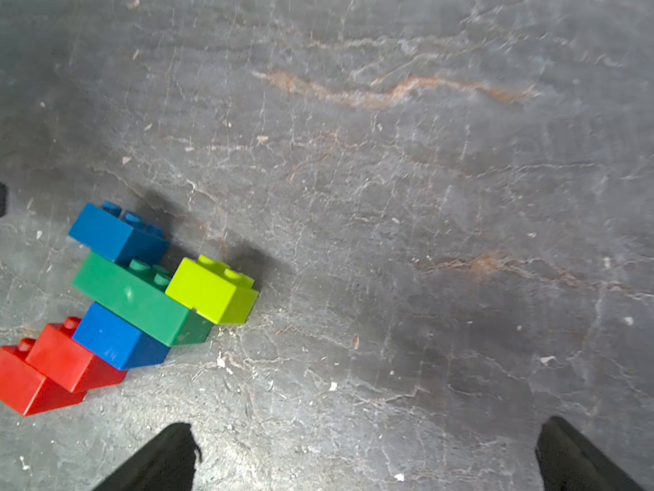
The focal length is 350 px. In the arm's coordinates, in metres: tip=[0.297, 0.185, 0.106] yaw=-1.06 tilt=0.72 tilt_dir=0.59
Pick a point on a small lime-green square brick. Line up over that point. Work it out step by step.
Small lime-green square brick: pixel (207, 287)
Spot straight below the gripper: (376, 402)
Gap right in the image ≈ -0.081 m
Gap up in the image ≈ 0.052 m
Image right, in the arm's axes = (cos(yaw), sin(yaw)) = (cos(-1.06), sin(-1.06)) = (0.489, -0.872)
Image up, in the arm's axes = (-sin(yaw), cos(yaw)) = (0.872, 0.489)
Move = gap right * image right + gap up * image up = -0.081 * (0.489, -0.872) + 0.052 * (0.872, 0.489) = (0.006, 0.096) m
New position = tip + move = (0.297, 0.185) + (0.006, 0.096) = (0.303, 0.281) m
Distance to move = sqrt(0.006^2 + 0.096^2) = 0.096 m
Lined up already (within 0.02 m)? 0.096 >= 0.02, so no
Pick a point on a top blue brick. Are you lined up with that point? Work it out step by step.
Top blue brick: pixel (116, 234)
Spot straight below the gripper: (376, 402)
Gap right in the image ≈ -0.133 m
Gap up in the image ≈ 0.078 m
Image right, in the arm's axes = (cos(yaw), sin(yaw)) = (cos(-1.06), sin(-1.06)) = (0.489, -0.872)
Image up, in the arm's axes = (-sin(yaw), cos(yaw)) = (0.872, 0.489)
Move = gap right * image right + gap up * image up = -0.133 * (0.489, -0.872) + 0.078 * (0.872, 0.489) = (0.003, 0.154) m
New position = tip + move = (0.297, 0.185) + (0.003, 0.154) = (0.300, 0.339) m
Distance to move = sqrt(0.003^2 + 0.154^2) = 0.154 m
Lined up (within 0.02 m)? 0.154 >= 0.02, so no
